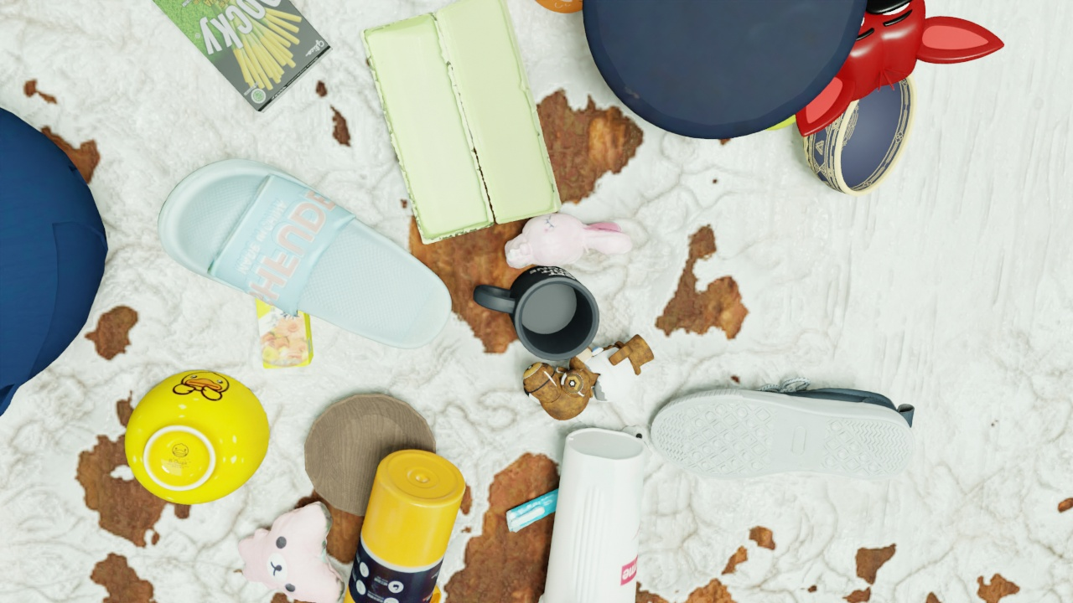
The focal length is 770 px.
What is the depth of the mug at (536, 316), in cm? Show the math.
Edges: (486, 285), (568, 360)
Real size parallel to the image plane ≈ 9.7 cm
Size in the image = sqrt((568 - 486)^2 + (360 - 285)^2) = 111 px
Depth = focal length * real size / size in the image = 770 * 9.7 / 111 = 67.3 cm
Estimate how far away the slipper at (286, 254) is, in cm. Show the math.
Edges: (171, 191), (450, 313)
Real size parallel to the image plane ≈ 24.6 cm
Size in the image = sqrt((450 - 171)^2 + (313 - 191)^2) = 305 px
Depth = focal length * real size / size in the image = 770 * 24.6 / 305 = 62.1 cm
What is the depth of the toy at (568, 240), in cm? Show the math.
Edges: (504, 247), (631, 240)
Real size parallel to the image plane ≈ 11.1 cm
Size in the image = sqrt((631 - 504)^2 + (247 - 240)^2) = 127 px
Depth = focal length * real size / size in the image = 770 * 11.1 / 127 = 67.3 cm
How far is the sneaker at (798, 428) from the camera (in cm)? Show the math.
Edges: (650, 433), (913, 435)
Real size parallel to the image plane ≈ 24.6 cm
Size in the image = sqrt((913 - 650)^2 + (435 - 433)^2) = 263 px
Depth = focal length * real size / size in the image = 770 * 24.6 / 263 = 72.0 cm
